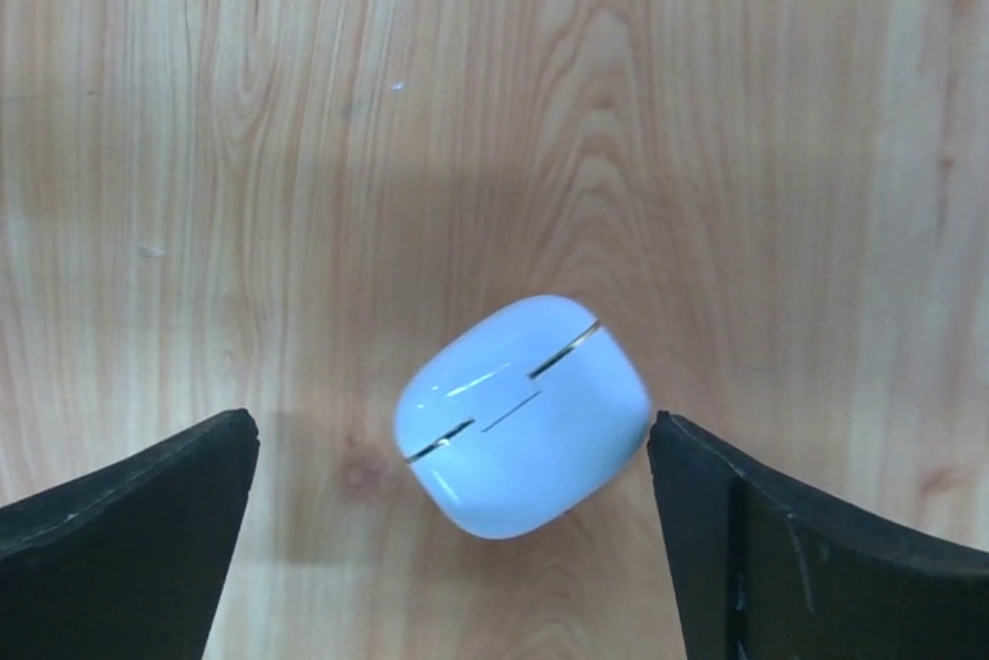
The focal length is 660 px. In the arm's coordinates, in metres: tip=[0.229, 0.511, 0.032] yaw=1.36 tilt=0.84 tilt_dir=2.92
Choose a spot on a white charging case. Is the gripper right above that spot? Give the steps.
White charging case: pixel (522, 415)
Where the gripper would land: (444, 429)
Offset right in the picture ≈ 0.016 m
Offset up in the picture ≈ 0.005 m
Picture right, in the arm's axes = (cos(yaw), sin(yaw)) = (cos(1.36), sin(1.36)) = (0.209, 0.978)
Picture up, in the arm's axes = (-sin(yaw), cos(yaw)) = (-0.978, 0.209)
Move = offset right * picture right + offset up * picture up = 0.016 * (0.209, 0.978) + 0.005 * (-0.978, 0.209) = (-0.002, 0.017) m
Goal = tip + move = (0.229, 0.511) + (-0.002, 0.017) = (0.227, 0.528) m
Length of the move = sqrt((-0.002)^2 + 0.017^2) = 0.017 m
Lined up (within 0.02 m)? 0.017 < 0.02, so yes
